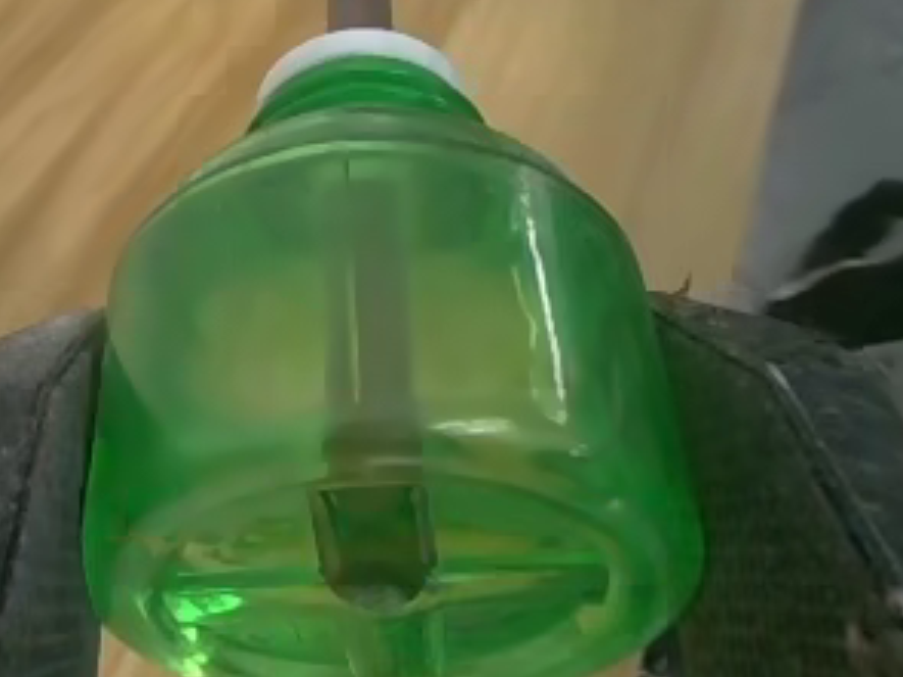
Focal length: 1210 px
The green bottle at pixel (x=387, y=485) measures 5 cm across.
